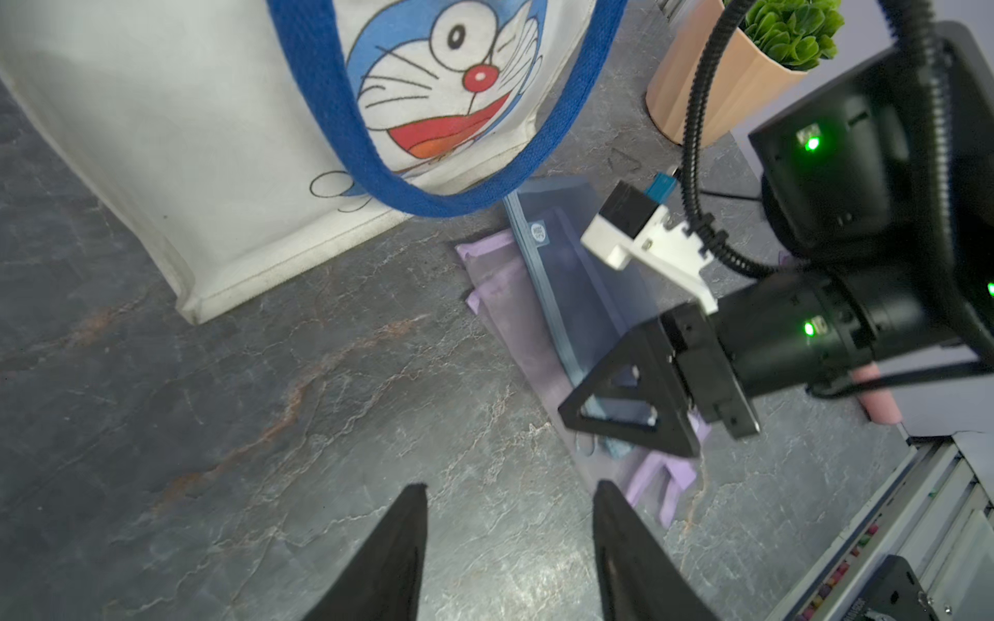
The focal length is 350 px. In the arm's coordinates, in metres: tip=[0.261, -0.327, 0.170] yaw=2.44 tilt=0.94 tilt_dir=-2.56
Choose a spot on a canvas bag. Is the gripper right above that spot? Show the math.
Canvas bag: pixel (188, 134)
Going straight down, the gripper lands at: (415, 485)
Offset right in the image ≈ -0.109 m
Offset up in the image ≈ 0.111 m
Image right, in the arm's axes = (cos(yaw), sin(yaw)) = (cos(2.44), sin(2.44)) = (-0.764, 0.645)
Image up, in the arm's axes = (-sin(yaw), cos(yaw)) = (-0.645, -0.764)
Move = offset right × image right + offset up × image up = -0.109 × (-0.764, 0.645) + 0.111 × (-0.645, -0.764) = (0.012, -0.155) m
New position = tip + move = (0.261, -0.327) + (0.012, -0.155) = (0.273, -0.482) m
Length of the move = √(0.012² + (-0.155)²) = 0.155 m
Lined up (within 0.02 m)? 0.155 ≥ 0.02, so no
